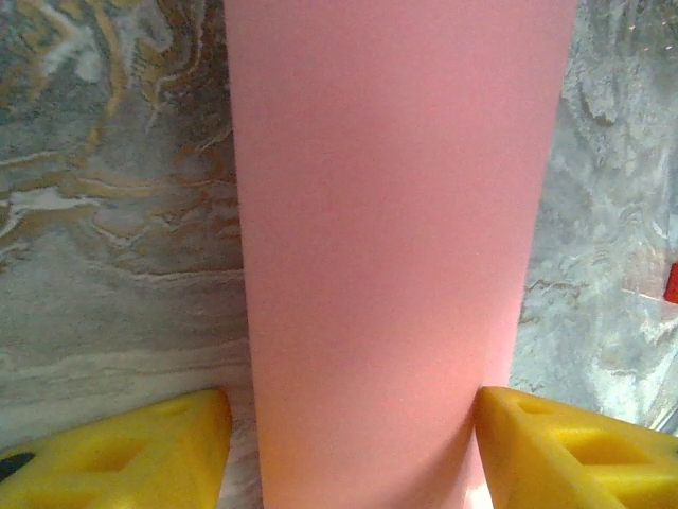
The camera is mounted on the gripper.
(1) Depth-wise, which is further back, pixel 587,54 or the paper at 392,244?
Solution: pixel 587,54
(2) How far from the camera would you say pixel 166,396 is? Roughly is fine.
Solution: about 8 centimeters
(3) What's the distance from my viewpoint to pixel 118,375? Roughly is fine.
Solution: about 8 centimeters
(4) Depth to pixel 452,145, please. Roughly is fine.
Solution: about 7 centimeters
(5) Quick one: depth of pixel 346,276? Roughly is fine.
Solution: about 7 centimeters
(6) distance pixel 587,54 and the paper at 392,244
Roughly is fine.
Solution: about 14 centimeters
